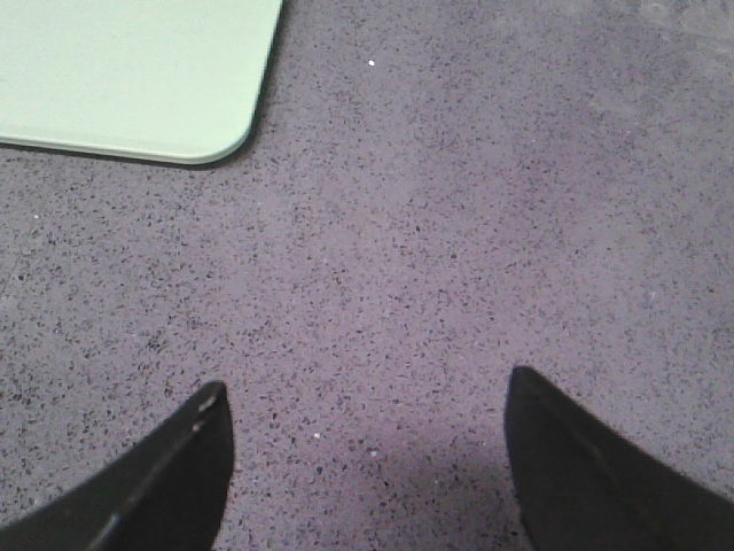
Which has the lower depth value, the point at (513, 449) or the point at (719, 72)?
the point at (513, 449)

How much distance separates the camera from the point at (204, 266)?
approx. 30.9 centimetres

From where this photo was taken, how far away is the point at (489, 26)?
approx. 43.3 centimetres

Range to the point at (561, 472)?
approx. 8.8 centimetres

What's the camera depth reading for the point at (458, 341)?
approx. 29.7 centimetres

The point at (172, 201) is how far from the camera?
approx. 32.9 centimetres

